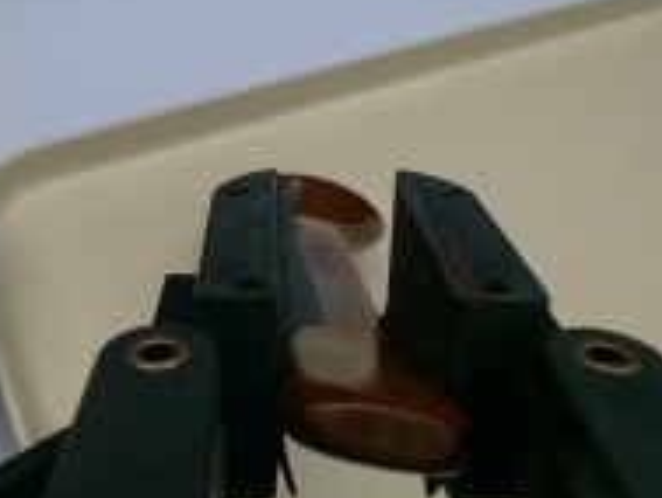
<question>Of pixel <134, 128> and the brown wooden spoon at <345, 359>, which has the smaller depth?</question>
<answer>The brown wooden spoon at <345, 359>.</answer>
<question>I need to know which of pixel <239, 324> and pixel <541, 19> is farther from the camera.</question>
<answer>Pixel <541, 19>.</answer>
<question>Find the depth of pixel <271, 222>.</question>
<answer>About 102 millimetres.</answer>
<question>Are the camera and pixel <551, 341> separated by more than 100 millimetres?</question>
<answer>Nope.</answer>
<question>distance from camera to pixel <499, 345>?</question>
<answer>About 81 millimetres.</answer>
